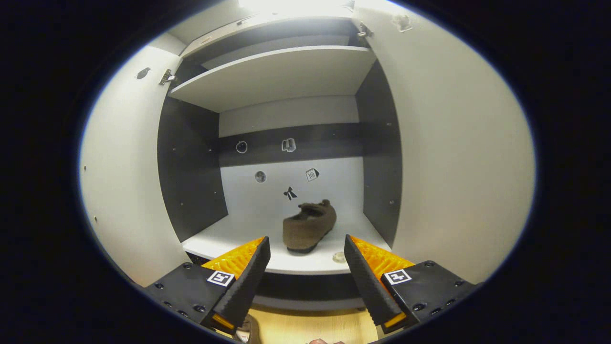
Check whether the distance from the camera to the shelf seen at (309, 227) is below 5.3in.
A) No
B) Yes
A
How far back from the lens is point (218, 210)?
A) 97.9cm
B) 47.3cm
B
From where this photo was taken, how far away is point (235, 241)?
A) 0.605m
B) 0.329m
B
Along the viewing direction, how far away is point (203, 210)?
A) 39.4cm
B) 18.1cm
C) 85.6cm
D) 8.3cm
A
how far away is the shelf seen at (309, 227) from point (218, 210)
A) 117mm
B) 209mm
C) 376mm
C
